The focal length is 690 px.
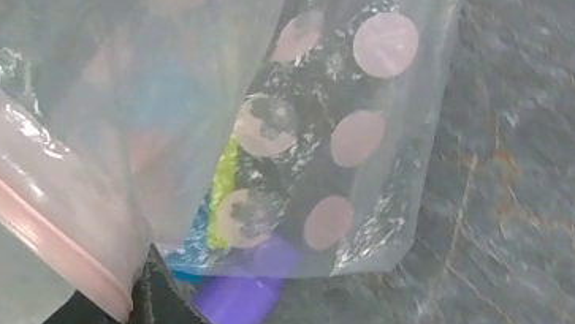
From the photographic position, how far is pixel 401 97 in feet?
1.110

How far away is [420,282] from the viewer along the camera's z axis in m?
0.356

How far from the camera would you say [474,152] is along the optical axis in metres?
0.355

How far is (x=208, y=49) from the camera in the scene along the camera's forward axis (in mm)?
302

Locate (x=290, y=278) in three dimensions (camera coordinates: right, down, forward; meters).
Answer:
(0.000, 0.057, 0.339)

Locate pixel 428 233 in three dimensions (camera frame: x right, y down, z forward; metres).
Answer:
(0.065, 0.035, 0.354)

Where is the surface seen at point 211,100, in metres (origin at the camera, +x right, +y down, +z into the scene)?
(-0.034, -0.027, 0.298)

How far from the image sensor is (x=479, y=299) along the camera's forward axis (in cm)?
36.4

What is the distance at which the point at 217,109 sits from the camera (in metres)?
0.298

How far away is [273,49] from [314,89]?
26 mm

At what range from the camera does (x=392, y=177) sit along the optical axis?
0.344 m

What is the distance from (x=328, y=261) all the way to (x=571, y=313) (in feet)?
0.418

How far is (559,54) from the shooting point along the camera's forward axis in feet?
1.177

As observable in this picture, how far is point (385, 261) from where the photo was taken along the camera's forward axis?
35.1 centimetres
